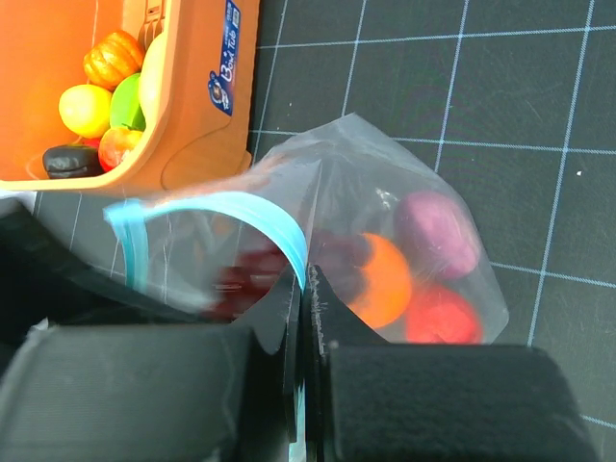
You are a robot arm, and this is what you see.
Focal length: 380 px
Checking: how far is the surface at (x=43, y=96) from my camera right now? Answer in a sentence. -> From where the picture was taken, the surface at (x=43, y=96) is about 46.8 centimeters away.
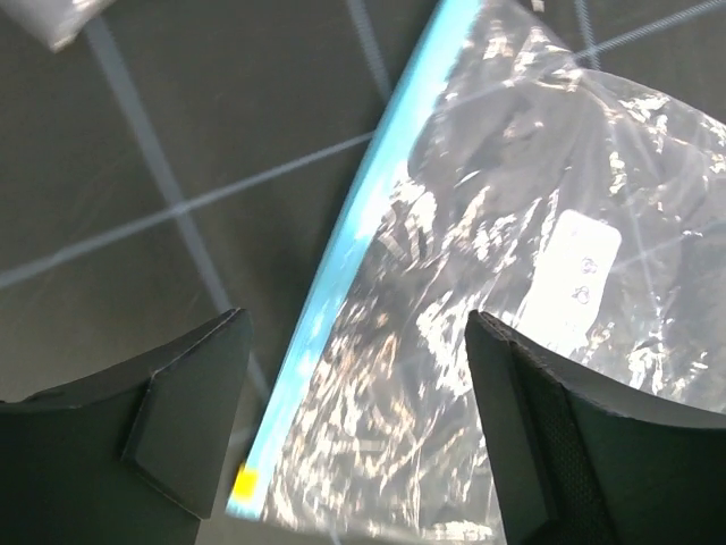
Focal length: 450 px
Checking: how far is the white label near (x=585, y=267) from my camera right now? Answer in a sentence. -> From where the picture was taken, the white label near (x=585, y=267) is about 23.2 centimeters away.
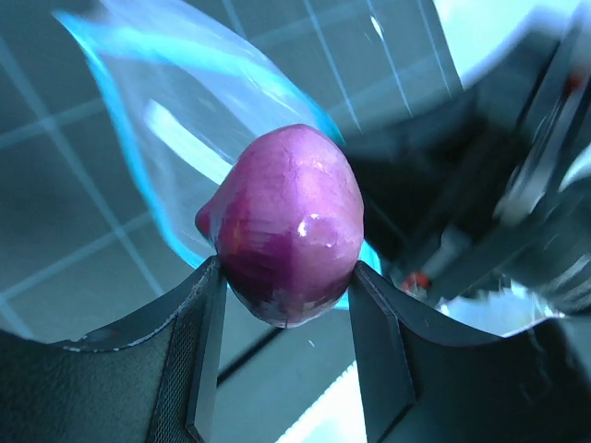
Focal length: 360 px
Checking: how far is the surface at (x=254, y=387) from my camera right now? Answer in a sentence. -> From where the picture was taken, the surface at (x=254, y=387) is about 40.6 centimeters away.
